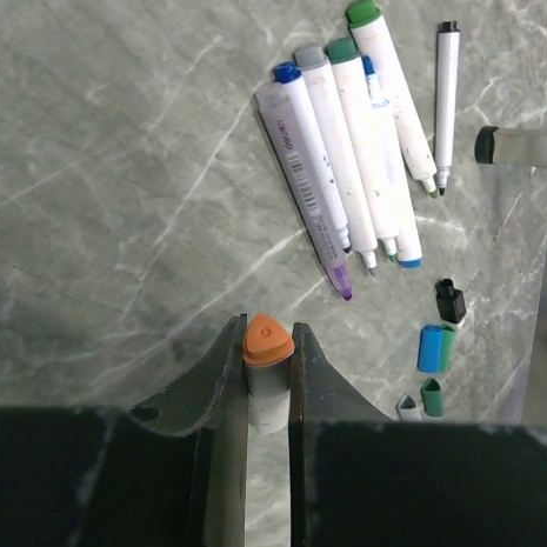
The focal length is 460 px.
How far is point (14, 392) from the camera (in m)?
0.132
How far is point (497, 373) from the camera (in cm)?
42.2
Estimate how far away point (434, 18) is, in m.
0.223
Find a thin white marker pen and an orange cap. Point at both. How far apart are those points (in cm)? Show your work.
Thin white marker pen: at (312, 60), depth ≈ 16.7 cm
Orange cap: at (267, 342), depth ≈ 12.3 cm
Offset in the image plane ≈ 9.7 cm
Depth offset = 16.7 − 12.3 = 4.4 cm
Distance = √(offset in the image plane² + depth offset²) = √(9.7² + 4.4²) = 10.7 cm
